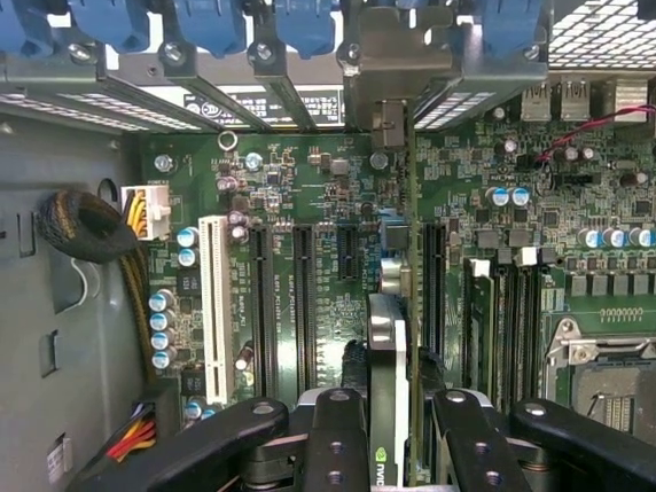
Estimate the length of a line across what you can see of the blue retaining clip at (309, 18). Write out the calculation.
Actual size ≈ 1.1 cm
Edges: (275, 20), (330, 17)
Size in the image = √((330 - 275)² + (20 - 17)²) = 55 px
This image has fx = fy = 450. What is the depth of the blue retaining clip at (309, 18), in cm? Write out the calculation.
Depth = focal length × actual size / size in the image = 450 × 1.1 / 55 = 9.0 cm
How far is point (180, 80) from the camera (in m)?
0.106
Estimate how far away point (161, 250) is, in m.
0.212
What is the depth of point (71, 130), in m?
0.168
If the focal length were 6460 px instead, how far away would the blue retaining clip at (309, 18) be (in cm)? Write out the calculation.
Depth = focal length × actual size / size in the image = 6460 × 1.1 / 55 = 129.2 cm
